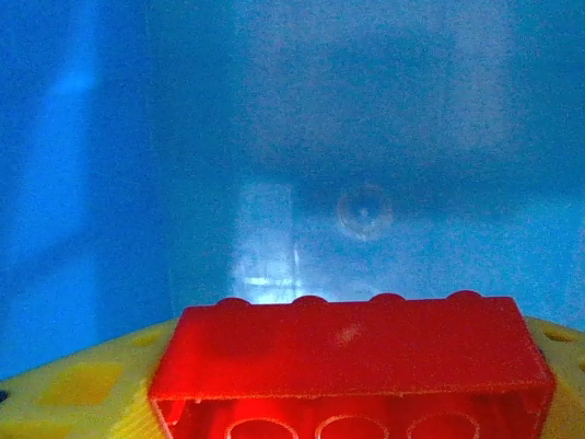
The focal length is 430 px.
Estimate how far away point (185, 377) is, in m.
0.068
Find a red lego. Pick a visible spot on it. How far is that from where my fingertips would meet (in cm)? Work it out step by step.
Where the fingertips would meet: at (351, 343), depth ~ 9.3 cm
Red lego: at (387, 368), depth ~ 6.8 cm
Ahead = object depth - fingertip depth = 6.8 - 9.3 = -2.5 cm
Right of the fingertips ~ 0.5 cm
Down from the fingertips ~ -0.5 cm
Straight-line distance = sqrt(ahead**2 + right**2 + down**2) = sqrt((-2.5)**2 + 0.5**2 + (-0.5)**2) = 2.6 cm
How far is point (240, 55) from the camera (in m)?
0.124
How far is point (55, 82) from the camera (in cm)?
9.8
